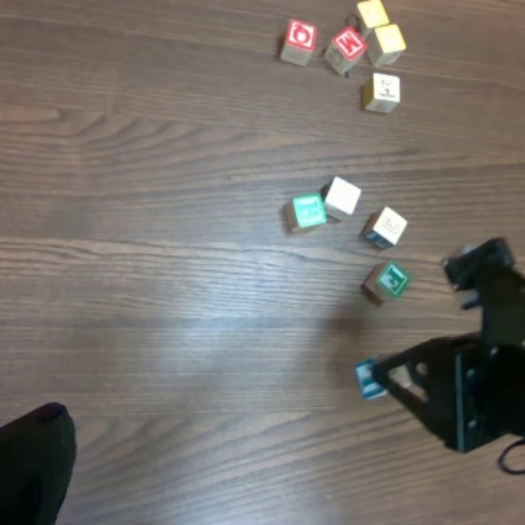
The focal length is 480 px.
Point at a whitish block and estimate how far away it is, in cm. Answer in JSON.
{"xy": [382, 88], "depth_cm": 50.6}
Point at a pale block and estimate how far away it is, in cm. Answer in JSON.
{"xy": [387, 226], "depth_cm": 48.5}
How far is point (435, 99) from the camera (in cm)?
56.3
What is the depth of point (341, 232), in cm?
50.3
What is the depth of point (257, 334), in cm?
46.2
